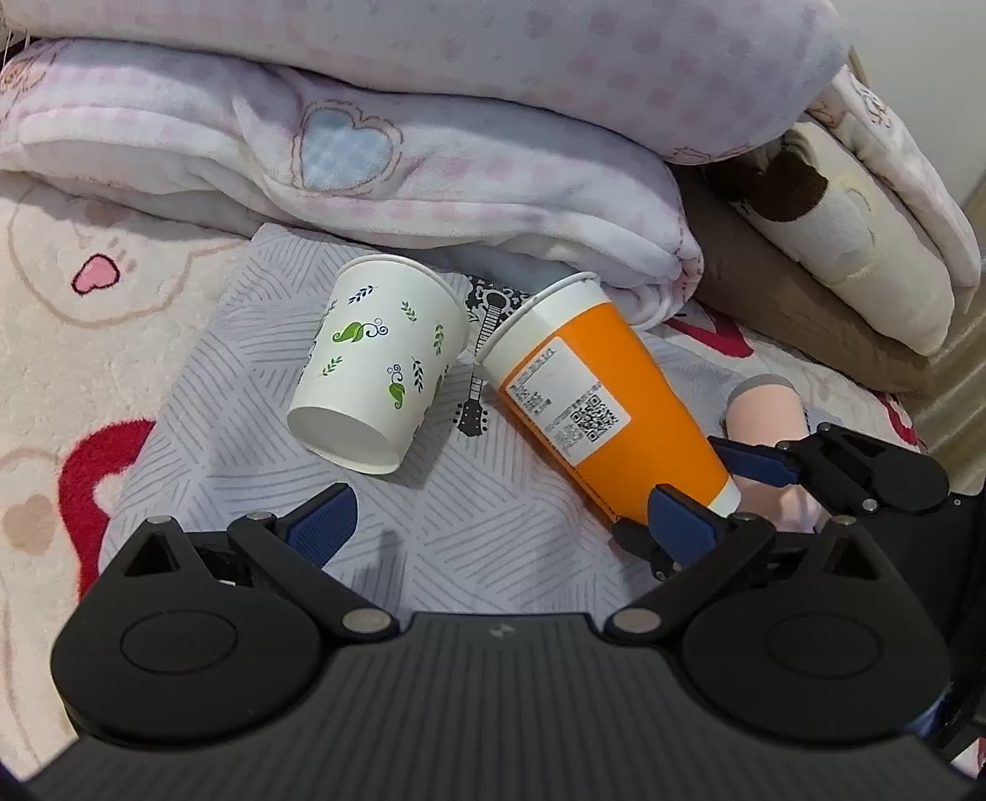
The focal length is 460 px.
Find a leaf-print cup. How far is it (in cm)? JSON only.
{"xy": [379, 364], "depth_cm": 17.7}
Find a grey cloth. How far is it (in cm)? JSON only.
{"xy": [493, 543], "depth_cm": 20.4}
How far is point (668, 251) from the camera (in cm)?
29.4
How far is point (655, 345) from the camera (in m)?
0.326
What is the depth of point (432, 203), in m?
0.260
